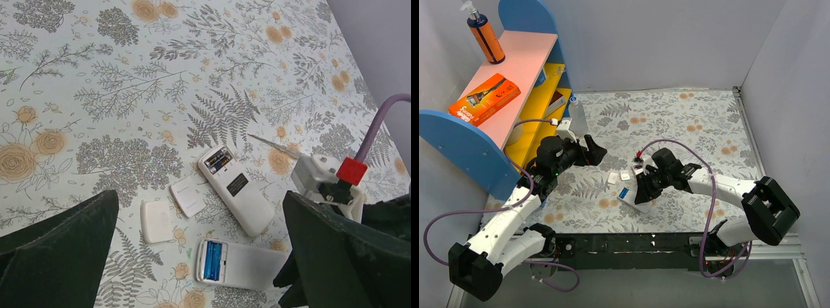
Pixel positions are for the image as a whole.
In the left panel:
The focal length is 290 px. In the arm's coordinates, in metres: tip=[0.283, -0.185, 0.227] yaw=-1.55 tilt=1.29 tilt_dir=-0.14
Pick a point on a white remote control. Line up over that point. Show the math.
White remote control: at (257, 265)
Spot straight below the gripper: (114, 239)
Gap right in the picture ~ 0.185 m
Gap up in the picture ~ -0.024 m
Picture right, in the arm's axes = (cos(yaw), sin(yaw)) = (cos(-1.55), sin(-1.55)) = (0.021, -1.000)
Picture up, in the arm's axes = (-sin(yaw), cos(yaw)) = (1.000, 0.021)
Move = gap right * picture right + gap up * picture up = 0.185 * (0.021, -1.000) + (-0.024) * (1.000, 0.021) = (-0.020, -0.186) m
New position = tip + move = (0.283, -0.185) + (-0.020, -0.186) = (0.263, -0.371) m
Length of the move = sqrt((-0.020)**2 + (-0.186)**2) = 0.187 m
Lined up to begin with (within 0.02 m)? 0.187 >= 0.02, so no
